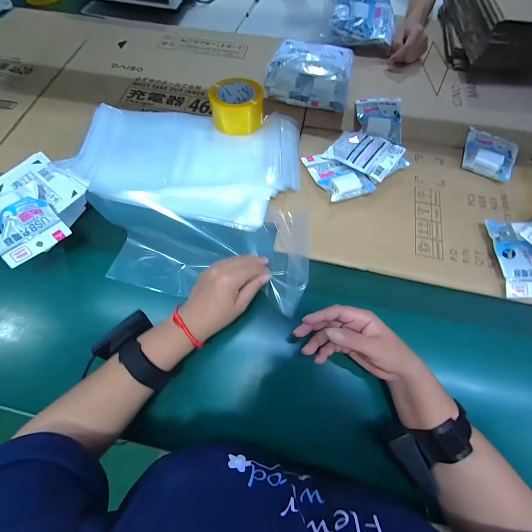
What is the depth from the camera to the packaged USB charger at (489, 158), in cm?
49.0
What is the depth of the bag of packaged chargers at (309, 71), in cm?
53.6
